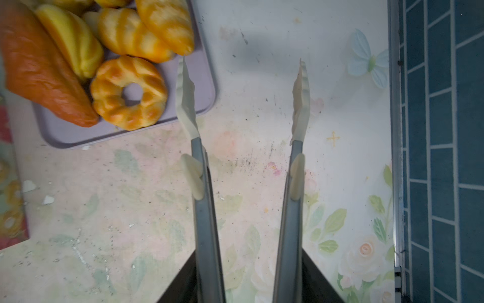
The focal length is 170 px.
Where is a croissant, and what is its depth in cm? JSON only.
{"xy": [123, 34], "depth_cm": 24.5}
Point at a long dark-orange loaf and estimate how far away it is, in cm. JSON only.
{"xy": [42, 80], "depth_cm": 20.8}
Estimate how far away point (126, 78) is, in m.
0.258
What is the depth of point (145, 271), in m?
0.280
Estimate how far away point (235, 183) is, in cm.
29.7
